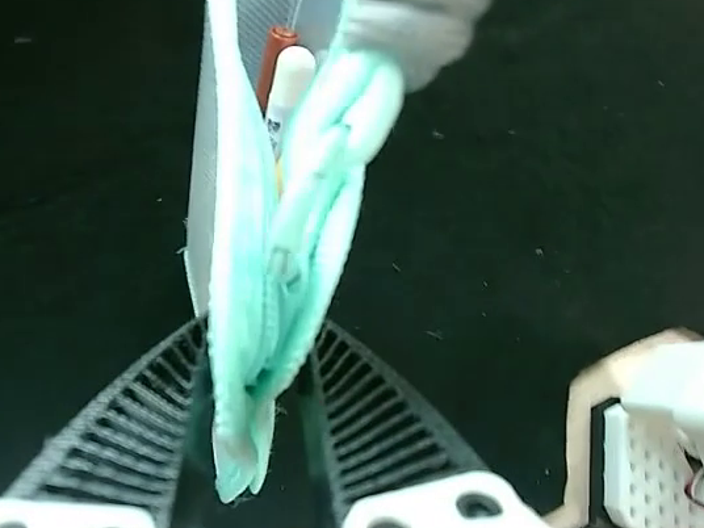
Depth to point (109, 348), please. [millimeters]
335 millimeters

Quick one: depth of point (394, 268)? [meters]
0.318 meters

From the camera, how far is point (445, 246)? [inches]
12.4 inches

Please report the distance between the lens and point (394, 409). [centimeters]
10.2 centimeters

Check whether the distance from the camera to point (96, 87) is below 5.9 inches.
No

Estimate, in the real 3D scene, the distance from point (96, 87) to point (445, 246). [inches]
8.2 inches

